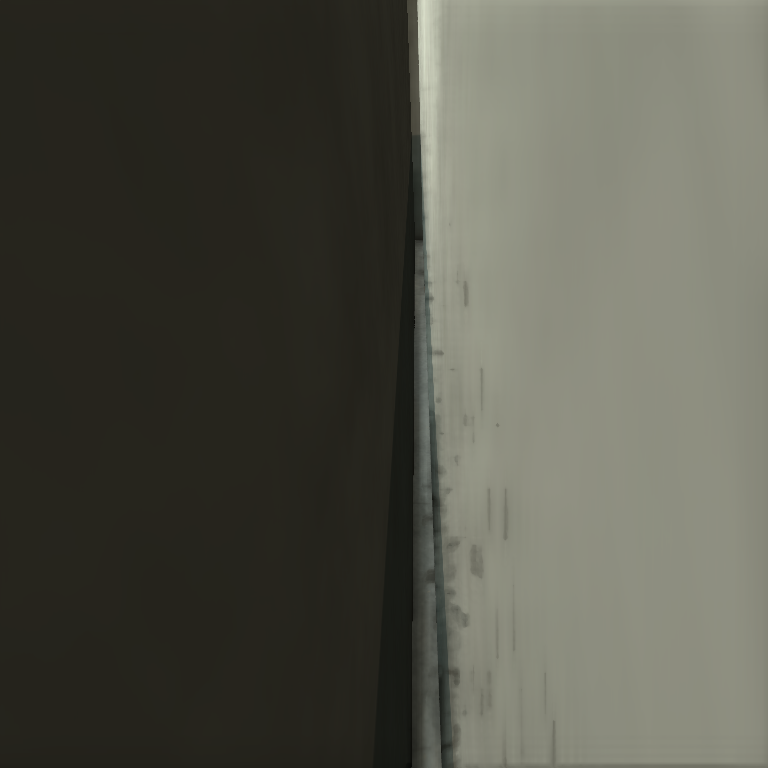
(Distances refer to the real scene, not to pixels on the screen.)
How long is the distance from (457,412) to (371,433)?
1.033 feet

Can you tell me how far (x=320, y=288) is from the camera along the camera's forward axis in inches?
13.32

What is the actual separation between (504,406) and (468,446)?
4.76 inches

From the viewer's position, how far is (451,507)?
1.466 ft

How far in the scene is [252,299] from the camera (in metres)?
0.20

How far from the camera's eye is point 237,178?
0.621ft

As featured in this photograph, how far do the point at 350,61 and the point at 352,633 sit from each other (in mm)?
626

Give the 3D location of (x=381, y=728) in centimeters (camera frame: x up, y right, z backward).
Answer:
(-50.9, -0.4, -66.1)

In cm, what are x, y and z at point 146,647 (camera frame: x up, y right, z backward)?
(-7.1, -6.4, -12.1)

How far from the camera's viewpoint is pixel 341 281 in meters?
0.43

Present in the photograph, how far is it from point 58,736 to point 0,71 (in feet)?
0.43

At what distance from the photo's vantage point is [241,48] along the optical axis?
0.647ft

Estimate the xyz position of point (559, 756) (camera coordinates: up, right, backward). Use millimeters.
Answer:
(-70, 33, -84)

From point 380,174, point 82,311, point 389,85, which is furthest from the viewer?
point 389,85

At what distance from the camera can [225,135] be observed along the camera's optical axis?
179mm

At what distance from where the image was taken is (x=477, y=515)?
0.21 meters

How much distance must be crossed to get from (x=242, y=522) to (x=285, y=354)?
0.10 metres

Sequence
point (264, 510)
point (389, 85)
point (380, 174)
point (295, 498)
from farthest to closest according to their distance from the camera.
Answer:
point (389, 85), point (380, 174), point (295, 498), point (264, 510)

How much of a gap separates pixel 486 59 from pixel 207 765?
0.841 ft

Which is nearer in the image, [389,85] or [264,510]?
[264,510]

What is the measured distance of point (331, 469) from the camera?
1.184 ft

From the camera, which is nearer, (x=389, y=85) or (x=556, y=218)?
(x=556, y=218)

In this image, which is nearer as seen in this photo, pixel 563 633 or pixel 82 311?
pixel 563 633
